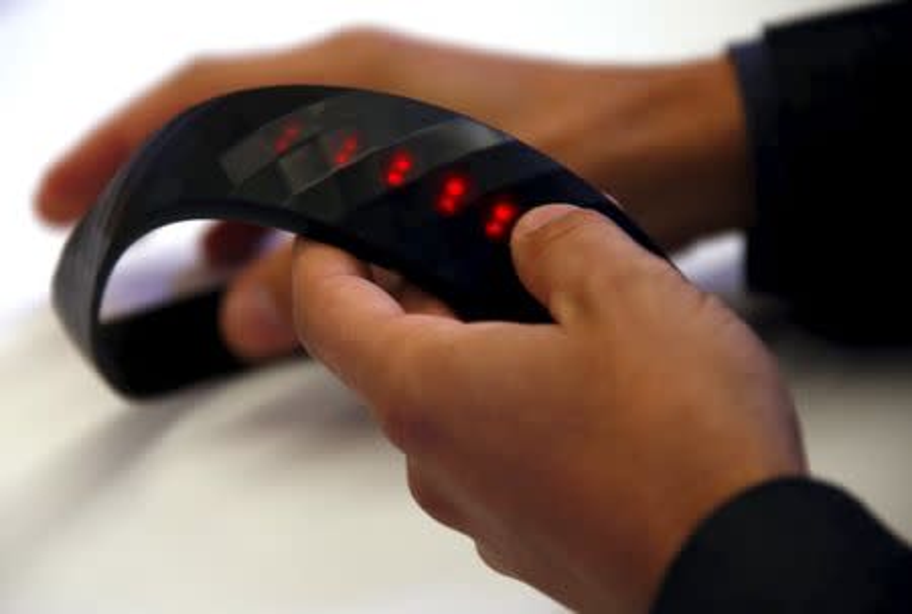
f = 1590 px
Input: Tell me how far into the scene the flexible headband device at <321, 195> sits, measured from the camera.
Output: 0.449 metres
